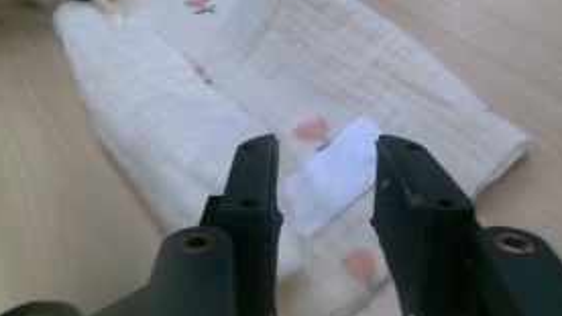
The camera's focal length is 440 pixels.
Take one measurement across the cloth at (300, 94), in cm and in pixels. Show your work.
Physical size ≈ 16.5 cm
Edges: (145, 202), (396, 29)
Size in the image = √((396 - 145)² + (202 - 29)²) = 305 px
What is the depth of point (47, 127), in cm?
25.2
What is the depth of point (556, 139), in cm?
19.2
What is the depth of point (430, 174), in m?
0.08
